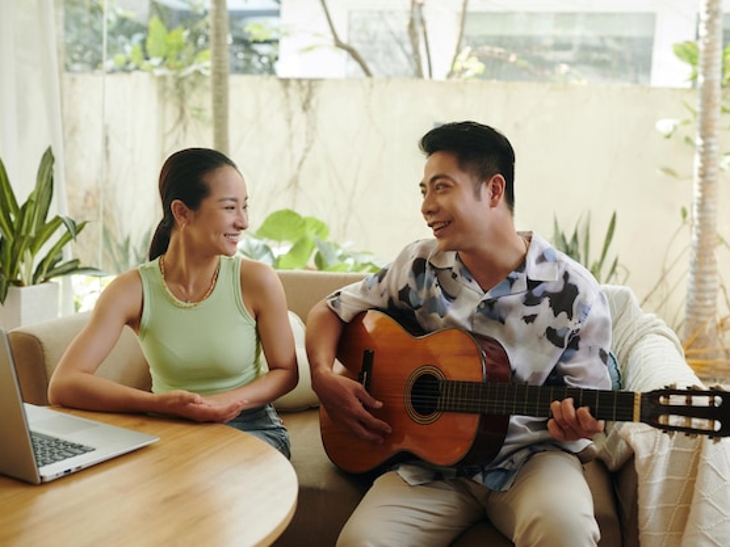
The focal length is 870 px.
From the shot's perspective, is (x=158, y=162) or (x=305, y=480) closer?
(x=305, y=480)

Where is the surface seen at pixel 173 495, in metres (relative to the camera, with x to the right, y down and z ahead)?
(-0.30, 0.35, 1.38)

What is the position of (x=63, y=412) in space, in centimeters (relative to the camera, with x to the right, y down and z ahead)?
(-62, 29, 181)

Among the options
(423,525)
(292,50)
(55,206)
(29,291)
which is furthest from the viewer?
(292,50)

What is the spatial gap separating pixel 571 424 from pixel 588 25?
3.94m

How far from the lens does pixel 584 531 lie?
5.62ft

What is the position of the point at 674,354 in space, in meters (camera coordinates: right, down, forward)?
(0.85, 0.22, 2.36)

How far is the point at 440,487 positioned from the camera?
6.42 ft

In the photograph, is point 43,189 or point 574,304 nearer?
point 574,304

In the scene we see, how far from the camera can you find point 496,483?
1951 mm

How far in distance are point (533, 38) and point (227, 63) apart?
1.83 m

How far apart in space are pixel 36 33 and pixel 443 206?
2973 millimetres

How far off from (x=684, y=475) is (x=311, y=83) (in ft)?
12.8

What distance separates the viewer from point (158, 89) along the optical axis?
5.53 m

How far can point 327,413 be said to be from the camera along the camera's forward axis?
7.02ft

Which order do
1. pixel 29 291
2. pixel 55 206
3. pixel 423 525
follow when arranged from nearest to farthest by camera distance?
pixel 423 525 < pixel 29 291 < pixel 55 206

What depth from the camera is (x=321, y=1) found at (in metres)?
5.43

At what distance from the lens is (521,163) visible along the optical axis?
508 cm

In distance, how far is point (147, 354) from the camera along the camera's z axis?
2061 millimetres

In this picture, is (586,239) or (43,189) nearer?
(43,189)

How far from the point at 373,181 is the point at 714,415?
12.6ft

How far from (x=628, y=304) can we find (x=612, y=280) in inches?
96.1

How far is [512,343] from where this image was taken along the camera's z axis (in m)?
2.03
